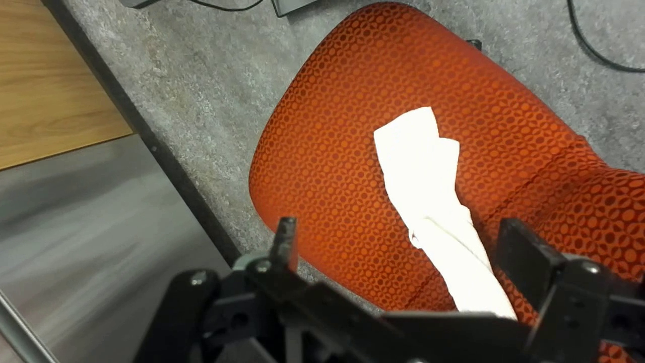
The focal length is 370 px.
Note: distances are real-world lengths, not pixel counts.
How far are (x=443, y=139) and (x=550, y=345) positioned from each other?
602 millimetres

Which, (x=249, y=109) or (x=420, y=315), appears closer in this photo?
(x=420, y=315)

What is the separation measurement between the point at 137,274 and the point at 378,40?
33.96 inches

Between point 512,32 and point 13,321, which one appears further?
point 512,32

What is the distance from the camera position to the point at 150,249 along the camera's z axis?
108.4 cm

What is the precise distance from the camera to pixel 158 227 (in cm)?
115.9

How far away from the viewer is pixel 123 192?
110.4cm

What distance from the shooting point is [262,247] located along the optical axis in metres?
1.40

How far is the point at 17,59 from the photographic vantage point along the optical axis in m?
1.01

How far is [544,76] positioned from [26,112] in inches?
54.26

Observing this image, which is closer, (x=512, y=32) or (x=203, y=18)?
(x=512, y=32)

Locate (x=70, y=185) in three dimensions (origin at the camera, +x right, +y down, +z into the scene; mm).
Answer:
(-662, 7, 964)

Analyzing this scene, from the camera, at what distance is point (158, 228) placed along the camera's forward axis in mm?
1153

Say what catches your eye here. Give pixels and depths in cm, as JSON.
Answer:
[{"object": "backrest", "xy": [604, 212], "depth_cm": 40.5}]

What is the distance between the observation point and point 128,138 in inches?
48.72

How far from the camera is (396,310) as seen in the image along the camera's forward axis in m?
0.75

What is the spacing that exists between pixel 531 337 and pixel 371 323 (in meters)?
0.03

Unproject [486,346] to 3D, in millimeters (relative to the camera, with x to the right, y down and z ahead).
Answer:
(37, 38, 85)
